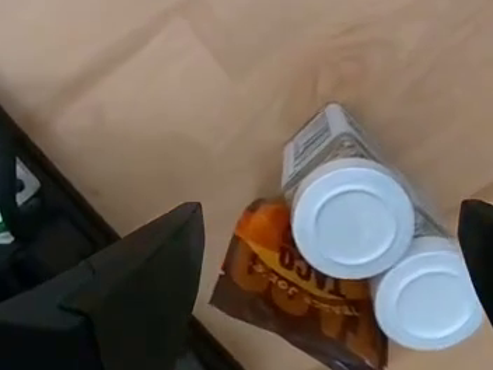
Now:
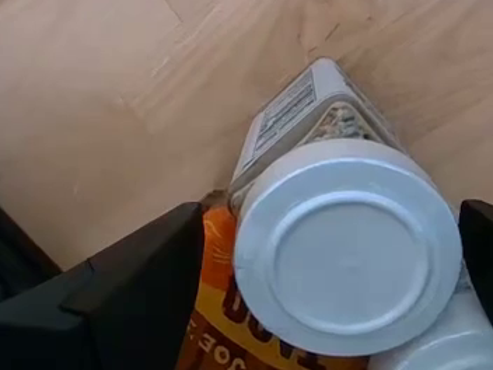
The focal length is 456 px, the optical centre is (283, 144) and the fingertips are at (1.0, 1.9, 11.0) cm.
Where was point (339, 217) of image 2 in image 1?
[347, 199]
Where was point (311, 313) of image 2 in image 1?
[336, 254]
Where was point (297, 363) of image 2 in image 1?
[327, 293]
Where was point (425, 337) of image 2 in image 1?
[400, 263]
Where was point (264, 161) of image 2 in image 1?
[302, 173]
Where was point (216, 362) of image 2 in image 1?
[280, 288]
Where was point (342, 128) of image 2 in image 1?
[348, 151]
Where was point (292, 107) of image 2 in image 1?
[315, 139]
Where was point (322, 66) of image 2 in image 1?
[333, 110]
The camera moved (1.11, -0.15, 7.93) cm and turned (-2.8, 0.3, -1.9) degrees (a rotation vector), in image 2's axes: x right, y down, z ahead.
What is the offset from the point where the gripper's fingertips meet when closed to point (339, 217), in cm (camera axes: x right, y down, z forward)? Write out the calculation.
In image 1: (347, 199)
Lens distortion: small
With the camera's turn undone = (347, 199) rotated by (2.8, -0.3, 1.9) degrees = (343, 179)
Disparity in y = 179 - 217 = -38 px
Pixels from centre = 179 - 144 = 35 px
Depth = (focal length × move down - pixels from centre × move ahead) / disparity = (456 × (-0.15) - 35 × 7.93) / (-38) = (-68.4 - 277.55) / (-38) = -345.95 / (-38) = 9.1 cm
Right of the camera = (x - centre x) × depth / focal length = (339 - 283) × 9.1 / 456 = 1.1 cm
Down from the camera = (y - centre y) × depth / focal length = (217 - 144) × 9.1 / 456 = 1.5 cm
Offset = (right, down, depth) - fingertips = (1.1, 1.5, 9.1) - (1.0, 1.9, 11.0) = (0.1, -0.4, -1.9) cm
Would closing now pinch that exact spot? maybe
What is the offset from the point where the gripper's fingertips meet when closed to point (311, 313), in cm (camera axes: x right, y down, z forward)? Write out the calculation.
In image 1: (336, 254)
Lens distortion: small
With the camera's turn undone = (336, 254) rotated by (2.8, -0.3, 1.9) degrees = (330, 232)
Disparity in y = 232 - 313 = -81 px
Pixels from centre = 232 - 144 = 88 px
Depth = (focal length × move down - pixels from centre × move ahead) / disparity = (456 × (-0.15) - 88 × 7.93) / (-81) = (-68.4 - 697.84) / (-81) = -766.24 / (-81) = 9.5 cm
Right of the camera = (x - centre x) × depth / focal length = (311 - 283) × 9.5 / 456 = 0.6 cm
Down from the camera = (y - centre y) × depth / focal length = (313 - 144) × 9.5 / 456 = 3.5 cm
Offset = (right, down, depth) - fingertips = (0.6, 3.5, 9.5) - (1.0, 1.9, 11.0) = (-0.4, 1.6, -1.5) cm
Would closing now pinch that exact spot? maybe
